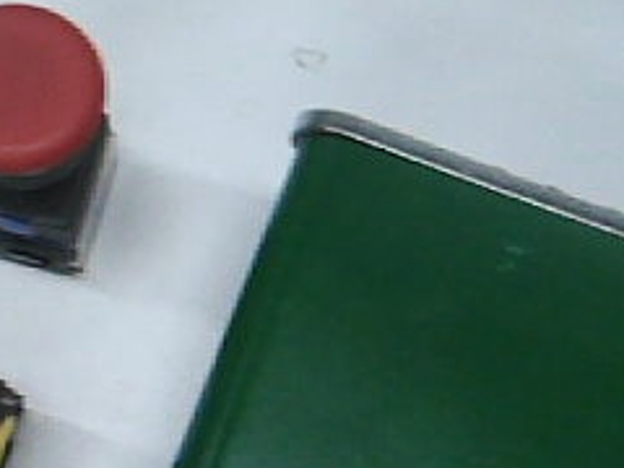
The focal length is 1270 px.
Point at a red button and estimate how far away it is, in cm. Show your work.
Pixel: (14, 76)
Edges: (14, 6), (14, 175)
Span in the image = 175 - 6 = 169 px
Real span ~ 3.7 cm
Distance from the camera = focal length * real span / span in the image = 1270 * 3.7 / 169 = 27.8 cm
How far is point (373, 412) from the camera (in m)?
0.27
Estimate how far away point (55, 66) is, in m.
0.27
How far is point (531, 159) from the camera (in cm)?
36.0
